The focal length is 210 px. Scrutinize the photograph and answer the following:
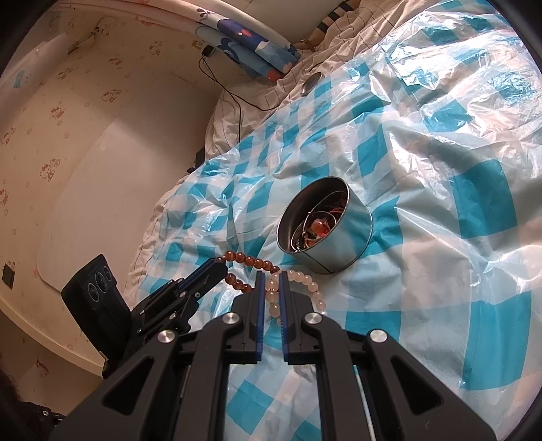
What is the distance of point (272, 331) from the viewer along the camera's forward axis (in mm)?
233

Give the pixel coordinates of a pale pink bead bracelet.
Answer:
(306, 282)

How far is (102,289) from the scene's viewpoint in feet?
0.473

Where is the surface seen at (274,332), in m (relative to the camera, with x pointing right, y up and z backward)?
(0.003, -0.128, -0.231)

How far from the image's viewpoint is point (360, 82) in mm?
317

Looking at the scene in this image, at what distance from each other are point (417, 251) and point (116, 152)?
1.118 meters

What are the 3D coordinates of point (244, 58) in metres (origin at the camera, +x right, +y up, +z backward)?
(-0.115, 0.692, -0.639)

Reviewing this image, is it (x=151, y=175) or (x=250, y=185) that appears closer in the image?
(x=250, y=185)

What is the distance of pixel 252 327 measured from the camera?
7.7 cm

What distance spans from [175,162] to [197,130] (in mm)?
241

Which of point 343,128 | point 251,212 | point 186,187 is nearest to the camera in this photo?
point 343,128

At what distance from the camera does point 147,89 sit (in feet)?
2.783

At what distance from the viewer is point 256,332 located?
75 mm

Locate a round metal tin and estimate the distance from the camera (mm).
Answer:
(339,244), 183 mm

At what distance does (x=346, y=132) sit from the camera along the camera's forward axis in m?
0.289

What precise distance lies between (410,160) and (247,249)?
287mm

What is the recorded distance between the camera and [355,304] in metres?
0.164

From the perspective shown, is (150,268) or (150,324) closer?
(150,324)

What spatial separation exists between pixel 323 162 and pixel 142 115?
1053 millimetres
